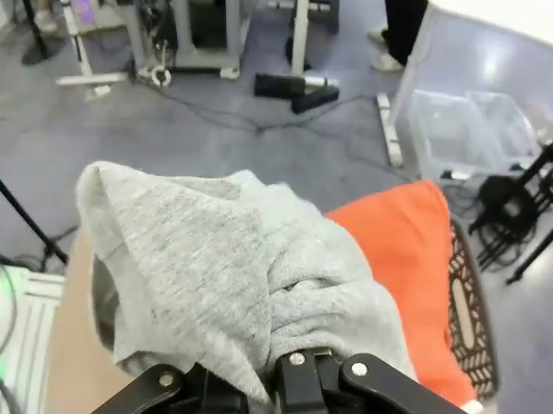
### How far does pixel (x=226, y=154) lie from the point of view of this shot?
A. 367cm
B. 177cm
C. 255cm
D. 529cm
B

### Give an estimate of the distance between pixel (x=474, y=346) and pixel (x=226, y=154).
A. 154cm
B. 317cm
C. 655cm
A

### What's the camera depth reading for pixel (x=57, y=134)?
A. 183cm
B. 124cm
A

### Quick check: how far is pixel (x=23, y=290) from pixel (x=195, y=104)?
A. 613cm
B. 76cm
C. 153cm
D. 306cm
C

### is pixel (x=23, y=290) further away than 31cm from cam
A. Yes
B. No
A

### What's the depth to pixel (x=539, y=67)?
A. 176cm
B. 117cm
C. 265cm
A

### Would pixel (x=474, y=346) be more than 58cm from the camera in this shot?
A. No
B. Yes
A

